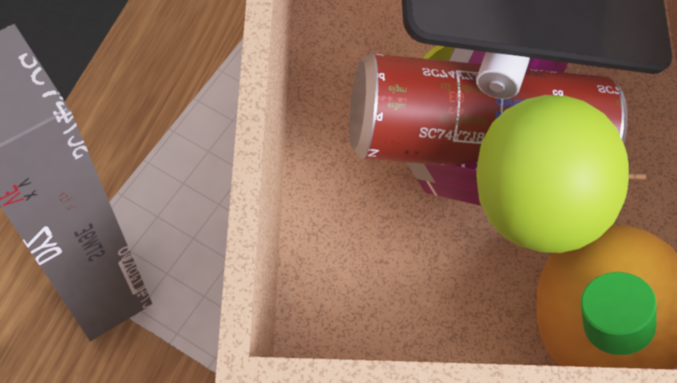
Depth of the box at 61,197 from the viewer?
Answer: Depth: 38.6cm.
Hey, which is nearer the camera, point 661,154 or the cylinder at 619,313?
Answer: Looks like the cylinder at 619,313.
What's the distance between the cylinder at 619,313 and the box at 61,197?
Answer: Around 23.8cm, point to point.
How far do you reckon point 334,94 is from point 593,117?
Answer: I get 19.8cm.
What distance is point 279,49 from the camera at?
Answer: Roughly 47.1cm.
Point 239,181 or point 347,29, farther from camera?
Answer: I'd go with point 347,29.
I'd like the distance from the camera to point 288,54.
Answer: Close to 57.9cm.
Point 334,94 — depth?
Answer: Its depth is about 58.5cm.
